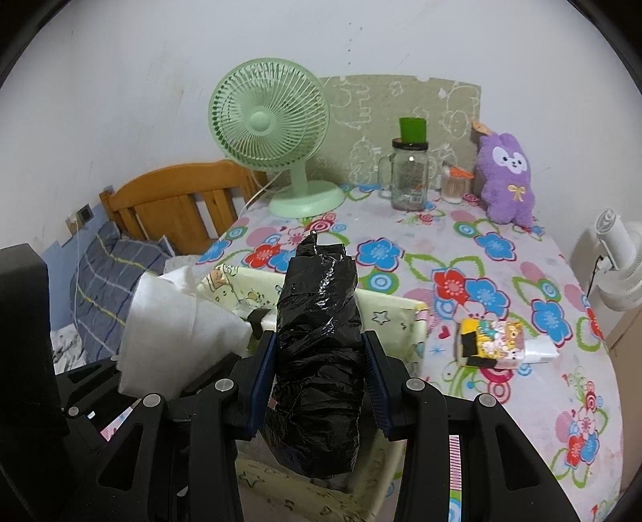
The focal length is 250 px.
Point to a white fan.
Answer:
(618, 265)

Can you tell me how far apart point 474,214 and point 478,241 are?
107mm

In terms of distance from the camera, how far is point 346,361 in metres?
0.093

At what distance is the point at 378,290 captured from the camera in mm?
311

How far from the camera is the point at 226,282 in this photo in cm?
23.0

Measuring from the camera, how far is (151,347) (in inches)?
3.83

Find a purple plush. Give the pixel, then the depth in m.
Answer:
(508,177), 0.358 m

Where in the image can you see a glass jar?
(409, 177)

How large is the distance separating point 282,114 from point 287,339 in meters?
0.355

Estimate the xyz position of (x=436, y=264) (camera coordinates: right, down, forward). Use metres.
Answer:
(0.172, -0.015, 0.332)

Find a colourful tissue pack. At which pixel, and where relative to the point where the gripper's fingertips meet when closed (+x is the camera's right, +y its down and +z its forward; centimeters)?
(494,345), offset (17.1, 3.3, 6.2)

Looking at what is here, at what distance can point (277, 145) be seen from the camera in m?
0.363

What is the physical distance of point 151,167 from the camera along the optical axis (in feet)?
2.290

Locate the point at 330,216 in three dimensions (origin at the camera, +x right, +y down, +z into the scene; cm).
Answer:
(2.3, -11.7, 48.0)

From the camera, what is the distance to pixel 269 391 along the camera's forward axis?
0.292 ft

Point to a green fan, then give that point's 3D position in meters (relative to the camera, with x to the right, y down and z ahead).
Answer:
[273, 129], at (-0.072, -0.232, 0.340)

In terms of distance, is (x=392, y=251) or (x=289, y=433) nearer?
(x=289, y=433)

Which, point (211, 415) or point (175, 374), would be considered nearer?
point (211, 415)

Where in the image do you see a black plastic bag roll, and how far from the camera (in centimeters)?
[319,345], 9.6 centimeters

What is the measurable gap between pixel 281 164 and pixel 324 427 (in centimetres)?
42.2

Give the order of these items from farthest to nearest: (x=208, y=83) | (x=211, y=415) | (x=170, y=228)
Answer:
(x=170, y=228) > (x=208, y=83) > (x=211, y=415)

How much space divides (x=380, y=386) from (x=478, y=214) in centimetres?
50.3

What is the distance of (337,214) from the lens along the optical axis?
480mm
